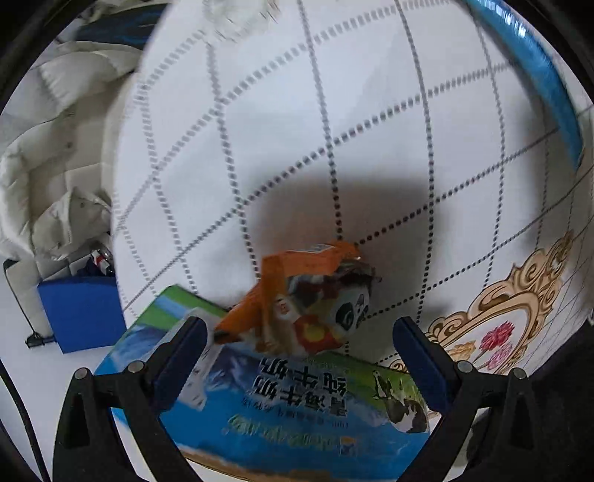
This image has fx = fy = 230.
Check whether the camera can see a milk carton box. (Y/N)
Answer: Y
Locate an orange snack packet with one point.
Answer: column 304, row 296
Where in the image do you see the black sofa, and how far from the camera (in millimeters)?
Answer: No black sofa visible
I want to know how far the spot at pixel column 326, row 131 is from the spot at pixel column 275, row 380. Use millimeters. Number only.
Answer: 144
